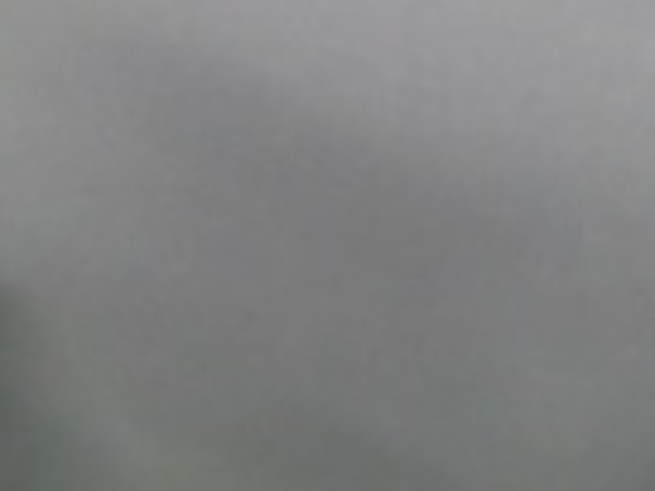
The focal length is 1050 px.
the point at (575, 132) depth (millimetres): 116
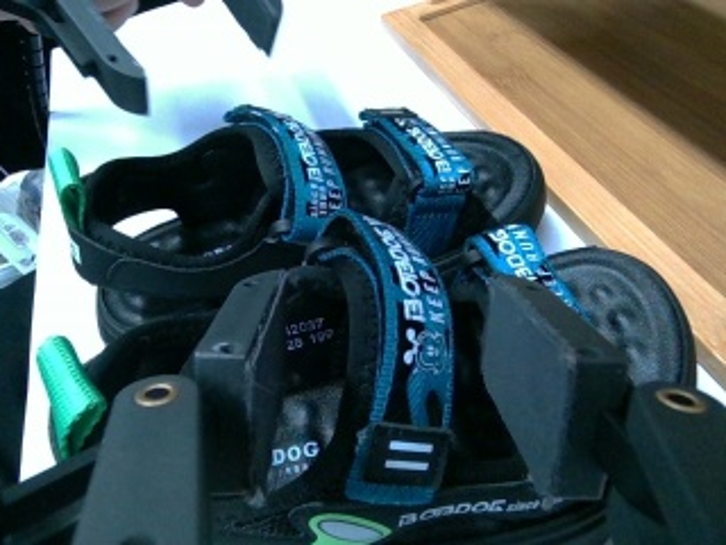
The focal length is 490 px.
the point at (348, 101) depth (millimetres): 312
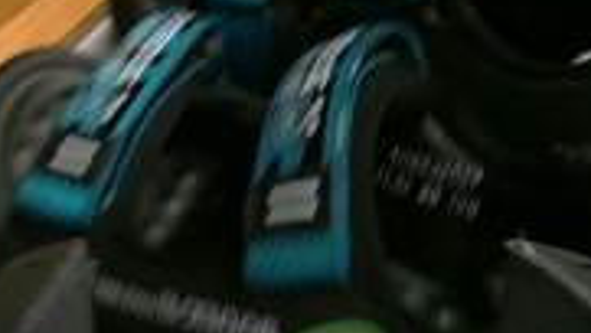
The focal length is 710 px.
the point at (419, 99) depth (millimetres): 165
